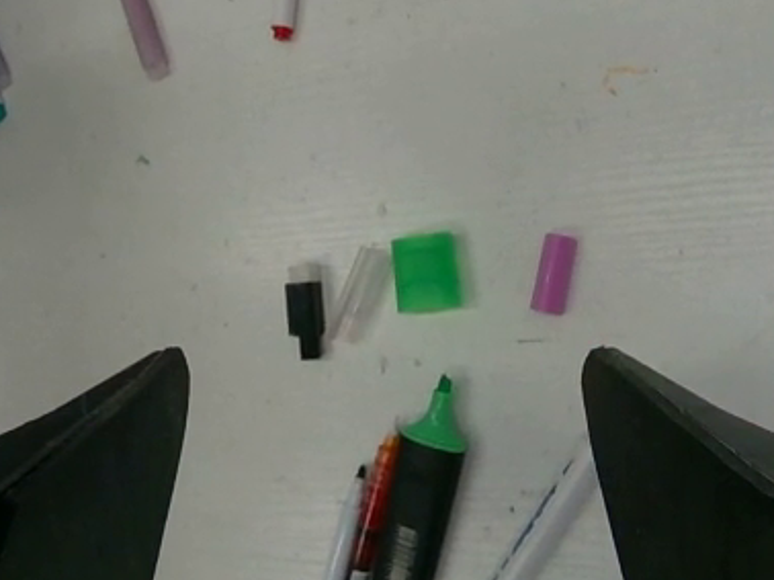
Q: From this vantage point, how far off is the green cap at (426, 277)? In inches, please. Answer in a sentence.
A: The green cap at (426, 277) lies at roughly 12.8 in from the camera.
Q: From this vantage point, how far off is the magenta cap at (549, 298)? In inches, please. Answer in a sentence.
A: The magenta cap at (549, 298) lies at roughly 12.1 in from the camera.
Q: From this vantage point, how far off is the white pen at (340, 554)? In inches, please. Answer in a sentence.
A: The white pen at (340, 554) lies at roughly 13.4 in from the camera.
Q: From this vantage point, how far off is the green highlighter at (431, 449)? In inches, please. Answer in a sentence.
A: The green highlighter at (431, 449) lies at roughly 12.4 in from the camera.
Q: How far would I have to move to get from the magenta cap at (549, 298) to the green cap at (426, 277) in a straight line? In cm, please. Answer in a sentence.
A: Taking depth into account, the magenta cap at (549, 298) and the green cap at (426, 277) are 5.0 cm apart.
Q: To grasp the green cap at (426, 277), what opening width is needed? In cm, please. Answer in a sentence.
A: The real-world width of the green cap at (426, 277) is close to 2.6 cm.
